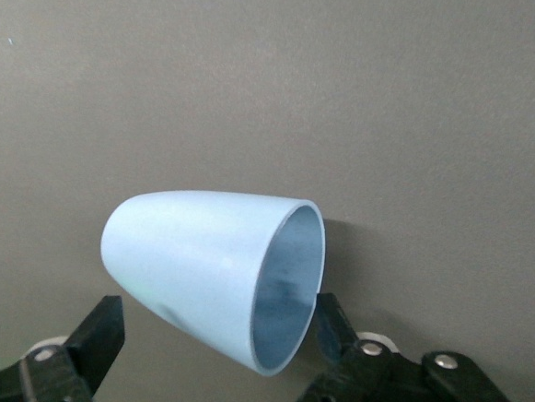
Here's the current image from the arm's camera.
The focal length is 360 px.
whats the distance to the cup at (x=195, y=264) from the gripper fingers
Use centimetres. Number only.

3.5

